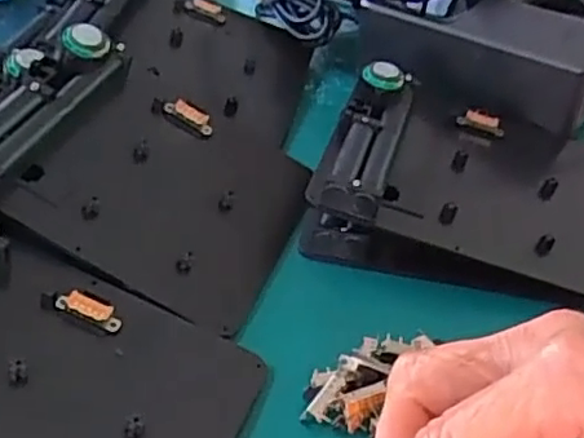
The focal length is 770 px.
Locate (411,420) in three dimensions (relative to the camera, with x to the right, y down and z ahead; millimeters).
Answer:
(36, 60, 227)

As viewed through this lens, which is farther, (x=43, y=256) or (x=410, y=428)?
(x=43, y=256)

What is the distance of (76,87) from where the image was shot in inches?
13.08

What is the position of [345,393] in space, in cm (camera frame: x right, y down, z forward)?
(1.9, 6.0, 26.5)

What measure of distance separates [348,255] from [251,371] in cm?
7.1

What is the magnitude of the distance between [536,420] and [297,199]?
187 mm

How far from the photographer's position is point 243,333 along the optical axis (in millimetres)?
295

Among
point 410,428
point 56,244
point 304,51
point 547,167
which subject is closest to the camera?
point 410,428

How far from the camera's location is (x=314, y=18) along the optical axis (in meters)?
0.447

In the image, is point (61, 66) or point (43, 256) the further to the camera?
point (61, 66)

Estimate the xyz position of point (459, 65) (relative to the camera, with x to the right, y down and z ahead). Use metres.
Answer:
(0.086, -0.079, 0.392)

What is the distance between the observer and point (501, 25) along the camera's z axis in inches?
15.67

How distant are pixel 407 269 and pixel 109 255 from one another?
0.122 metres

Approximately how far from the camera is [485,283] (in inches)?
12.48

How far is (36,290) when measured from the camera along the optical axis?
0.945 ft

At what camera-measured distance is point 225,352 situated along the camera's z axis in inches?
11.28

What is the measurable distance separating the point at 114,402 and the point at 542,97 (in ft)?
0.827

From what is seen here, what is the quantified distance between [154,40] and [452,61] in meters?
0.163

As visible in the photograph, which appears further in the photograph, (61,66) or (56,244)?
(61,66)

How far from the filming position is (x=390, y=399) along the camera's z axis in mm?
230

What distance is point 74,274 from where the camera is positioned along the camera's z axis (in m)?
0.292

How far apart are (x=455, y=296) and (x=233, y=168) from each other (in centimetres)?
11.8

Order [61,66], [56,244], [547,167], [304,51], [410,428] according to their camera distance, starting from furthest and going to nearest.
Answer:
1. [304,51]
2. [547,167]
3. [61,66]
4. [56,244]
5. [410,428]
